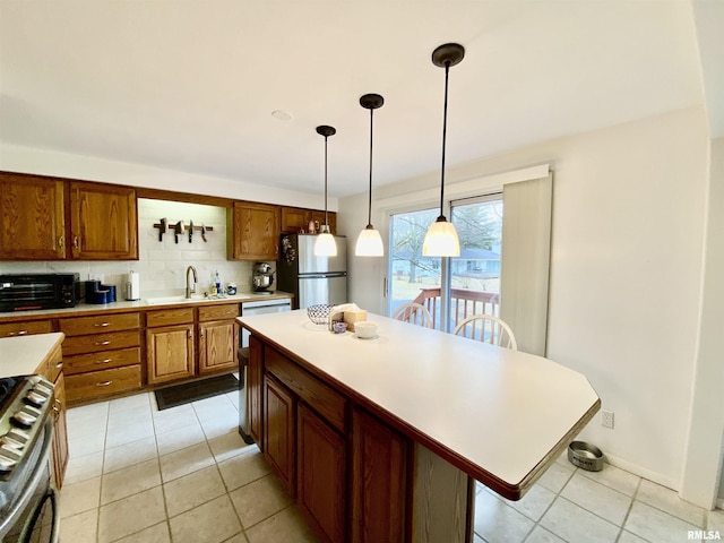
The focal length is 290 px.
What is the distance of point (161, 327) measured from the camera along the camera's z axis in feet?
9.50

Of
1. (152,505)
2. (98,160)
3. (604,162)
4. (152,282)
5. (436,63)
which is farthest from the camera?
(152,282)

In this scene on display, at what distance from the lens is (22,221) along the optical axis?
246cm

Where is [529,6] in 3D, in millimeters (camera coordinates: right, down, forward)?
(609, -961, 1039)

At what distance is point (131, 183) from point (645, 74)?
4.01 metres

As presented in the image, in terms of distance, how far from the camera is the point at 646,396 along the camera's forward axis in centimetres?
182

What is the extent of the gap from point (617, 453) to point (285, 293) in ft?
11.4

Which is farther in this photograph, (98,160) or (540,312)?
(98,160)

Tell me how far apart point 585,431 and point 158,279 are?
4.33 meters

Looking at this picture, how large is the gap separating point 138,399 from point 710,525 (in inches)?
165

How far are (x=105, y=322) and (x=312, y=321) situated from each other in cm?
206

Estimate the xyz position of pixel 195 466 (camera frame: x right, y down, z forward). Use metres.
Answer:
(-1.11, 1.30, 1.90)

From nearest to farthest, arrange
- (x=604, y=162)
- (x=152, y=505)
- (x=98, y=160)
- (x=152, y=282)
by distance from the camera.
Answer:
(x=152, y=505)
(x=604, y=162)
(x=98, y=160)
(x=152, y=282)

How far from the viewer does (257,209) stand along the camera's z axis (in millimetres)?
3711

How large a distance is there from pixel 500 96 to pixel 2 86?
2736 mm

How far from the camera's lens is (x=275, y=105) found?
1745 mm

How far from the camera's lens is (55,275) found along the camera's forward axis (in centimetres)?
255

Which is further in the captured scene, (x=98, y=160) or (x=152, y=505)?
(x=98, y=160)

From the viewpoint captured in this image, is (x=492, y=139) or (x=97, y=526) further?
(x=492, y=139)

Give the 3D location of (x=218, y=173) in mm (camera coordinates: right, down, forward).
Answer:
(-1607, -1099, 3221)

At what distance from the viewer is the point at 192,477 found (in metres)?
1.81

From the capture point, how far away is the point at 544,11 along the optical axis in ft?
3.47

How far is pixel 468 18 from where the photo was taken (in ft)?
3.58
